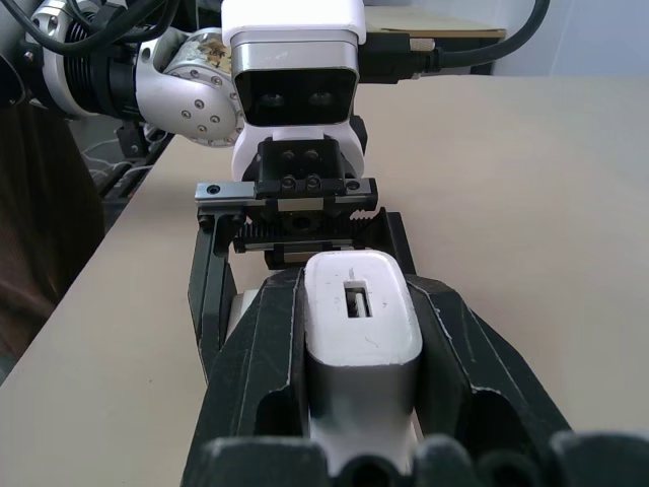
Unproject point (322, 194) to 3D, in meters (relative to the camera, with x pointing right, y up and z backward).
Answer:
(0.001, 0.018, -0.156)

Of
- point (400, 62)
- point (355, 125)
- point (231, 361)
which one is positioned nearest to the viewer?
point (231, 361)

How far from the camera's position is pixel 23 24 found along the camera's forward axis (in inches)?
7.96

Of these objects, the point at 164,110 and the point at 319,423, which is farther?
the point at 164,110

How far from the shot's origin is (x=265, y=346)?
0.212ft

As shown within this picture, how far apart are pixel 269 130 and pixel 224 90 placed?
2.87 inches

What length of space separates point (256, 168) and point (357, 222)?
5.3 cm

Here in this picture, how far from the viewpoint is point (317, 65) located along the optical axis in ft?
0.402

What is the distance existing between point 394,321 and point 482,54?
12.7 cm

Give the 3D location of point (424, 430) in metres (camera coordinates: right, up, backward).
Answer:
(0.019, -0.034, -0.072)

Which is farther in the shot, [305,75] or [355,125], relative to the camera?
[355,125]

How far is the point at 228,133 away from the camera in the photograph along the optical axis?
0.826 ft

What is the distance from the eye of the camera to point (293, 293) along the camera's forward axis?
8.0cm

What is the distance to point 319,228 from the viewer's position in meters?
0.174

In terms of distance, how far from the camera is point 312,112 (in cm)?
14.9

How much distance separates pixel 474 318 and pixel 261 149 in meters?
0.129

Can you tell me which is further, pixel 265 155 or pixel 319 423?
pixel 265 155

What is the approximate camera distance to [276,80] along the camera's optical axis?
12.8 cm

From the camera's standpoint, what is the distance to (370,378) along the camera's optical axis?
7.0cm

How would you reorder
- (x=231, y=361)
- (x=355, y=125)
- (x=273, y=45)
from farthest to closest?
(x=355, y=125) > (x=273, y=45) > (x=231, y=361)

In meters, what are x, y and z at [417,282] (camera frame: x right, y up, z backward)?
(0.022, -0.009, -0.089)

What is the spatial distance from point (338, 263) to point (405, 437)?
0.125ft
